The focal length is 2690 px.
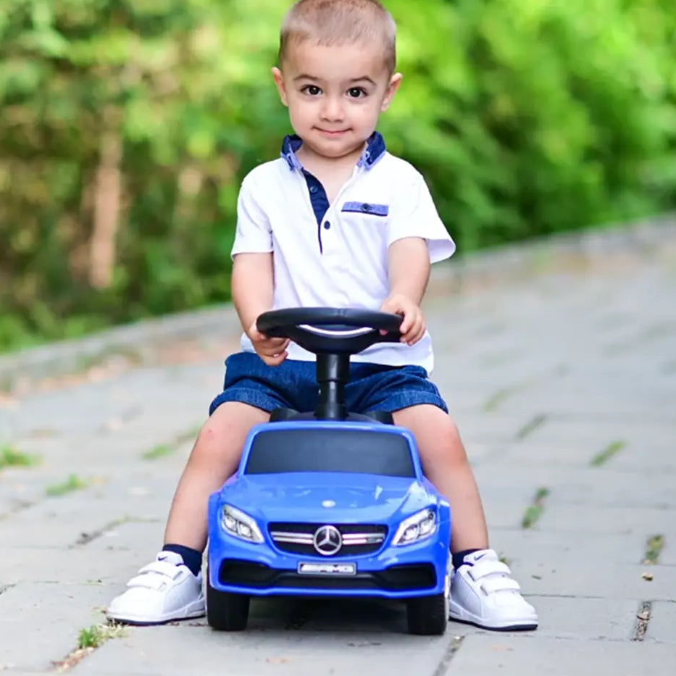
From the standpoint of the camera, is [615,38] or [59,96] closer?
[59,96]

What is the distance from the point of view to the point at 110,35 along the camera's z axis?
14027mm

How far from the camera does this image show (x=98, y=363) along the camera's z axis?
1327cm

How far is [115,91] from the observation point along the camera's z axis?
14.1 meters

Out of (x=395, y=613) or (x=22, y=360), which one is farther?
(x=22, y=360)

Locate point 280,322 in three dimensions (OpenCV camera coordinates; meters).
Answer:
(-0.13, -0.03, 5.89)

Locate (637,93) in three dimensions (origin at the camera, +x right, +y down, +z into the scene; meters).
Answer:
(2.55, -2.08, 22.88)

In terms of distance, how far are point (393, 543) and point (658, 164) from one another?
18.4m

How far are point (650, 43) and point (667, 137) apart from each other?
0.95 m

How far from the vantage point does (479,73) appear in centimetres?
2005

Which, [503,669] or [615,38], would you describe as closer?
[503,669]

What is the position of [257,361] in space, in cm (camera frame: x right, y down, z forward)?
(-19, 6, 649)

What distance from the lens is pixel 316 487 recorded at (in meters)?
5.75

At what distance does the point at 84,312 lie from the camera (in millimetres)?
15098

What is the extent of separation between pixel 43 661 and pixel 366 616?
92 centimetres

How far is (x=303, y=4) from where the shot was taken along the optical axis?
629cm

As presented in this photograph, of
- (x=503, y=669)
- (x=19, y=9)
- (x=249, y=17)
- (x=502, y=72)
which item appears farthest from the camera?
(x=502, y=72)

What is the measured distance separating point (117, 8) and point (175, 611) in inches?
324

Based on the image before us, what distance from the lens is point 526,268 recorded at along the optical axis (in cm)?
1927

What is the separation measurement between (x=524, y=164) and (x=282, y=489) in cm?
1475

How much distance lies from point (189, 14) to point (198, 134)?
0.70 metres

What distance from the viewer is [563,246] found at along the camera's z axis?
66.1 feet

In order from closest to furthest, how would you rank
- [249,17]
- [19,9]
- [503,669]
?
[503,669], [19,9], [249,17]
